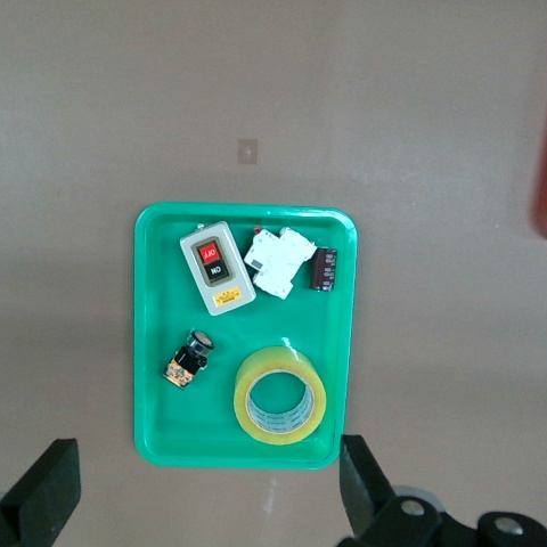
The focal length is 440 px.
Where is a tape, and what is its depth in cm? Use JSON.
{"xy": [279, 394], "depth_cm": 57.7}
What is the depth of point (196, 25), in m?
0.509
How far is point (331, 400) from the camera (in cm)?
57.6
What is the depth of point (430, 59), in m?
0.518
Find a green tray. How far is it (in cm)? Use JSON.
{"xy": [150, 342], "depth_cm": 54.6}
